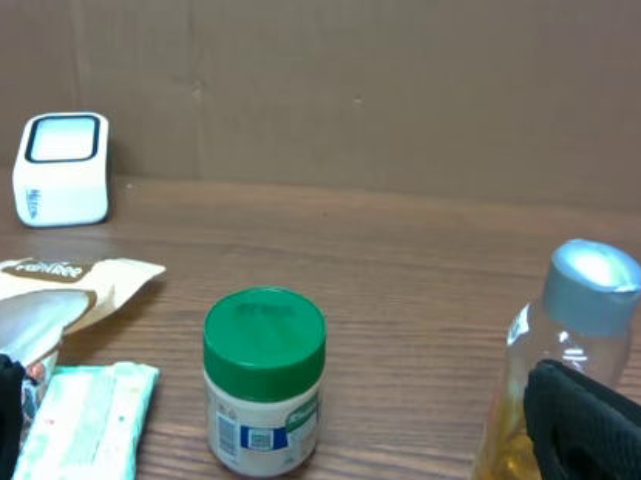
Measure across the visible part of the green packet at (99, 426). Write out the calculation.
Real span: about 6.1 cm
Edge pixels: (37, 412), (140, 436)
Span in the image = sqrt((140 - 37)^2 + (436 - 412)^2) = 106 px
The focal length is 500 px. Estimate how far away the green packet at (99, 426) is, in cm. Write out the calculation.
Depth = focal length * real span / span in the image = 500 * 6.1 / 106 = 28.8 cm
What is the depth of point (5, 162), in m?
0.67
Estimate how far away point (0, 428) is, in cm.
8.8
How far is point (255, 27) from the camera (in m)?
0.56
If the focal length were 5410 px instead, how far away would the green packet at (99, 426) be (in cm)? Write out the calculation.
Depth = focal length * real span / span in the image = 5410 * 6.1 / 106 = 311.3 cm
